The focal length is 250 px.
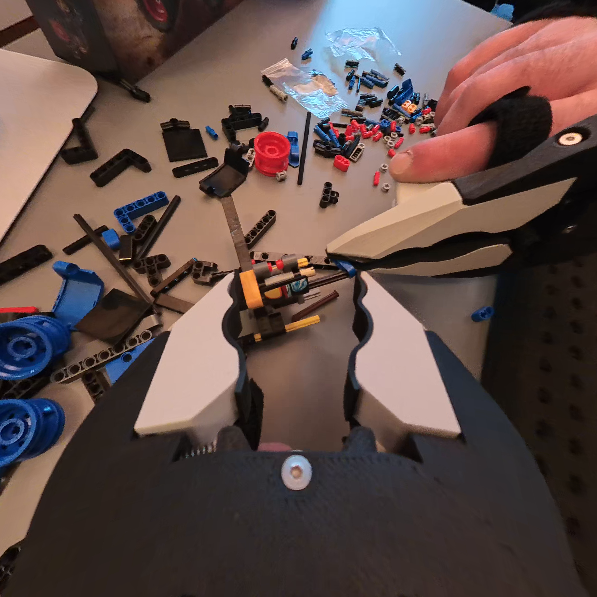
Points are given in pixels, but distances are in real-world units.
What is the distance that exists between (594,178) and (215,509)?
16.5 cm

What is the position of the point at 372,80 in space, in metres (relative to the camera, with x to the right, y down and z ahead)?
(0.086, -0.253, 0.291)

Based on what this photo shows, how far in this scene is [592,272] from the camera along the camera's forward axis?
212 millimetres

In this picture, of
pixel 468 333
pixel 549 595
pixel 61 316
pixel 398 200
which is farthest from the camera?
pixel 468 333

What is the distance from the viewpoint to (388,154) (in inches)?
10.07

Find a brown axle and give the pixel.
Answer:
(315, 305)

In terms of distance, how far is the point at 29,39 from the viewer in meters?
0.24

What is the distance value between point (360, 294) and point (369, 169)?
0.606ft

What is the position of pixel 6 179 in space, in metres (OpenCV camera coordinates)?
(-0.216, -0.088, 0.185)

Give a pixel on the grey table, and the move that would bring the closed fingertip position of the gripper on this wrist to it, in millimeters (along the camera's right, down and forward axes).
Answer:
(200, 80), offset (-101, -208, 105)

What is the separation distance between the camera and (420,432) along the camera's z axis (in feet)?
0.20

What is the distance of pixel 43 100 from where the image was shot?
0.21 meters

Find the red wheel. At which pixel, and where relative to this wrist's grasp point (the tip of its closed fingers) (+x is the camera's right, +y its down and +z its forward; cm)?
(271, 153), offset (-2.4, -11.1, 6.7)

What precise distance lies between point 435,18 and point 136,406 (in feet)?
1.97

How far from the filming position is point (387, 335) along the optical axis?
0.09 metres

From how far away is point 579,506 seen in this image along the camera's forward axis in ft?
0.48

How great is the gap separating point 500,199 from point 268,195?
0.17m

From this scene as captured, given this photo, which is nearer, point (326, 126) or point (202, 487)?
point (202, 487)

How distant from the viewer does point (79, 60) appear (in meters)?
0.23

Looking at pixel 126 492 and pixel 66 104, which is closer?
pixel 126 492
